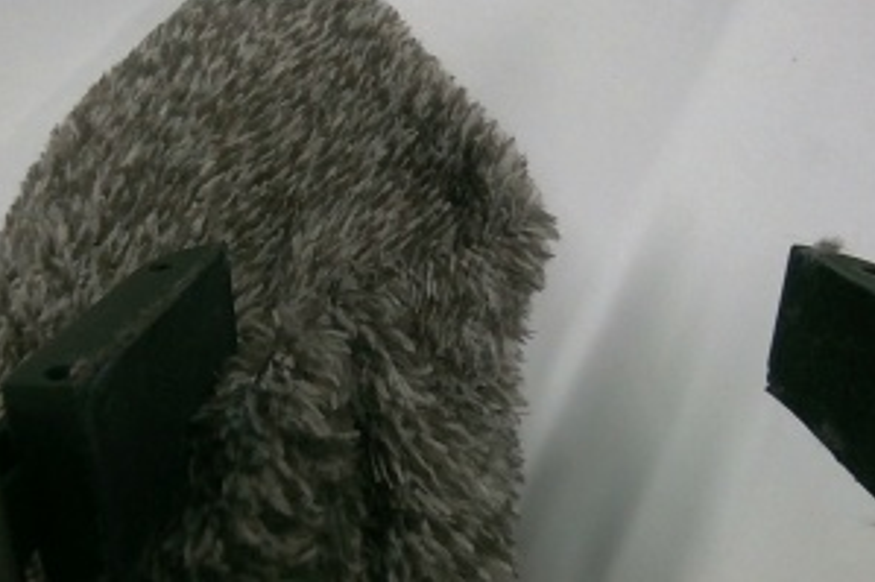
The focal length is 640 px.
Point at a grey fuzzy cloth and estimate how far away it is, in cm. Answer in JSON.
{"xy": [276, 135], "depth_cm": 12.9}
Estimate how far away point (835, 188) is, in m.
0.155
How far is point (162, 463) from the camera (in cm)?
6.9
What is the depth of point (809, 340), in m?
0.087
